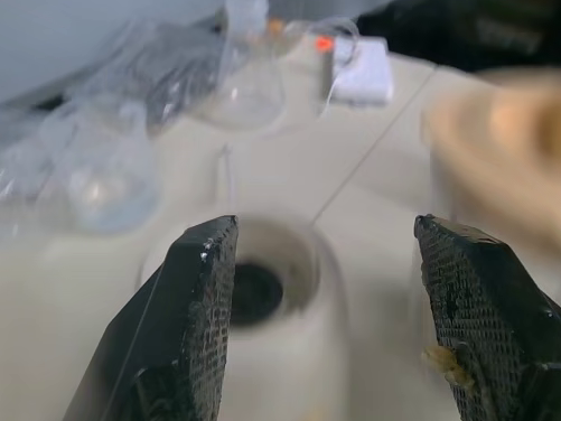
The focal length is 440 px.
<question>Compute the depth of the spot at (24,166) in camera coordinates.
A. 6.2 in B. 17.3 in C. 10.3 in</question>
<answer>B</answer>
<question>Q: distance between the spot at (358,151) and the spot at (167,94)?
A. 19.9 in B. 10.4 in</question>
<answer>B</answer>
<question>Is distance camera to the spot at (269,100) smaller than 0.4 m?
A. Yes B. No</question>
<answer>B</answer>
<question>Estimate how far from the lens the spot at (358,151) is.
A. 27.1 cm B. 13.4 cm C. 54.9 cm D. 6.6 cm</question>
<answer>C</answer>
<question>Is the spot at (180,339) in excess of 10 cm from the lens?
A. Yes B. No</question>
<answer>B</answer>
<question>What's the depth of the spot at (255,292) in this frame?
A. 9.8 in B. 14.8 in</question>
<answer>A</answer>
